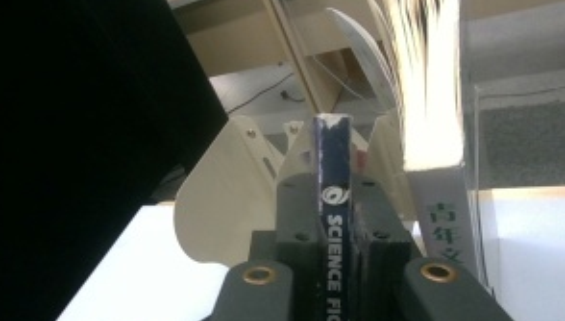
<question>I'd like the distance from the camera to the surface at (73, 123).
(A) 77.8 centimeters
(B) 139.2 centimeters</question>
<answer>B</answer>
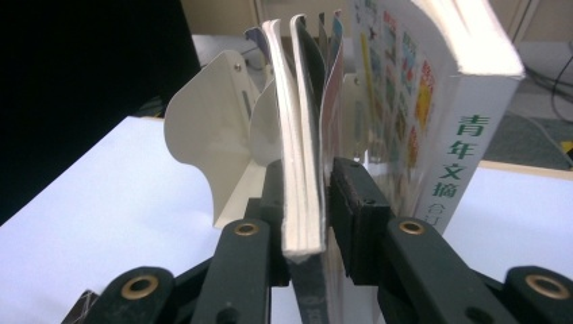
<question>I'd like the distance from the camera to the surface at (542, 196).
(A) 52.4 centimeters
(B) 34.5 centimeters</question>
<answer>B</answer>
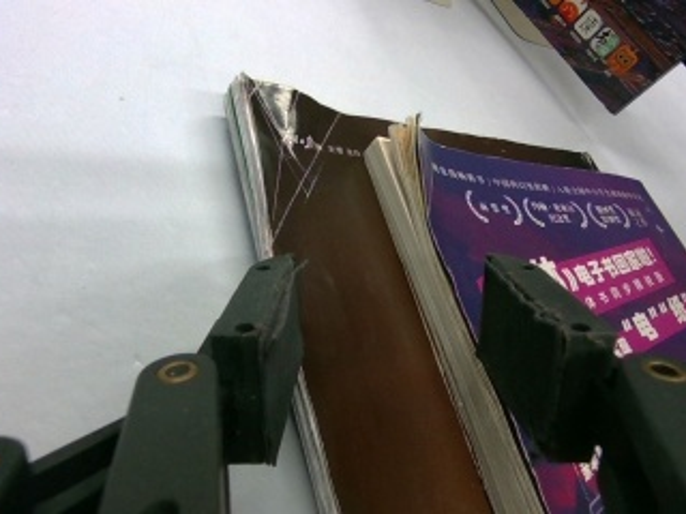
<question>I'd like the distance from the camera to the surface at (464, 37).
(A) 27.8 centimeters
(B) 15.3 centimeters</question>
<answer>A</answer>
